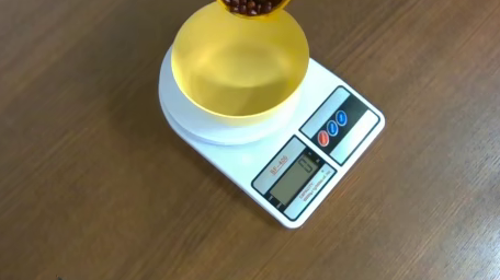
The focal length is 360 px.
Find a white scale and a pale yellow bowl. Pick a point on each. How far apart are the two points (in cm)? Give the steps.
White scale: at (287, 156), depth ≈ 34.8 cm
Pale yellow bowl: at (240, 57), depth ≈ 35.4 cm
Gap in the image plane ≈ 11.0 cm
Depth gap = 35.4 - 34.8 = 0.6 cm
Total distance = sqrt(gap in the image plane^2 + depth gap^2) = sqrt(11.0^2 + 0.6^2) = 11.0 cm
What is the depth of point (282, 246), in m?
0.35
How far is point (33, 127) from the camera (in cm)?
39.3
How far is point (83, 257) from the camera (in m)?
0.35
